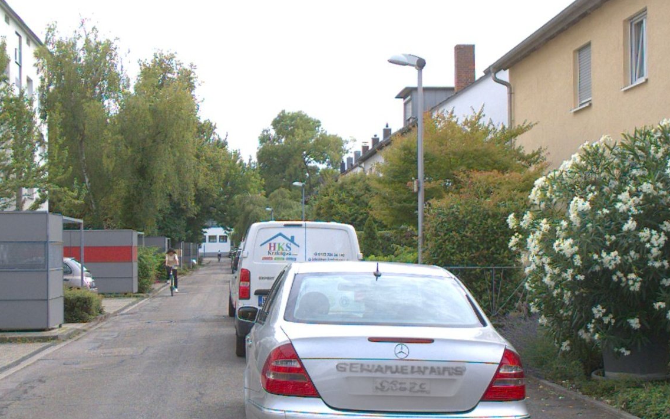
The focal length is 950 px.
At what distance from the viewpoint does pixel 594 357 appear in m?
10.9

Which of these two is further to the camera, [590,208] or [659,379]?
[659,379]

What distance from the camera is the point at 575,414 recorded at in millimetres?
8636

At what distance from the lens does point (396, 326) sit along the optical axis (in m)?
5.65

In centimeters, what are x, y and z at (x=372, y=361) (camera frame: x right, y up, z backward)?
(22, -83, -546)

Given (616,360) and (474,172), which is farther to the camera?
(474,172)

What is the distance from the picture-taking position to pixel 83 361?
1377 cm

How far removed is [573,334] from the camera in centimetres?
1029

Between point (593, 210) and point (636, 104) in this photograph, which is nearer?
point (593, 210)

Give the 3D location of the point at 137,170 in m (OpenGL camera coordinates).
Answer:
(-10.58, 1.99, -50.48)

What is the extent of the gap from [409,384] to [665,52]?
1246cm

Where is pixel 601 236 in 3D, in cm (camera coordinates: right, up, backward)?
(254, -25, -925)

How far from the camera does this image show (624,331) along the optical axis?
959cm

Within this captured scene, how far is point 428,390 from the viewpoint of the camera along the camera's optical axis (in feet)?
17.9

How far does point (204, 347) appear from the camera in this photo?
15173mm

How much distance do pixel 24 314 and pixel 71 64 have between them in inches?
1293

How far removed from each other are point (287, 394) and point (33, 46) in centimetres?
5577

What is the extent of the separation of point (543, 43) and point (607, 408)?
47.3ft

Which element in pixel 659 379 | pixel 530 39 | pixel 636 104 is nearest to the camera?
pixel 659 379

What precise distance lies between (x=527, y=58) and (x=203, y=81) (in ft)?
154

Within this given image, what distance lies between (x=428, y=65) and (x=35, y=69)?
46.4 meters

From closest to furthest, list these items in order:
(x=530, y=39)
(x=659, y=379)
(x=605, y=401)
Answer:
1. (x=605, y=401)
2. (x=659, y=379)
3. (x=530, y=39)

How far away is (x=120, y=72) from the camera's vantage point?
1965 inches
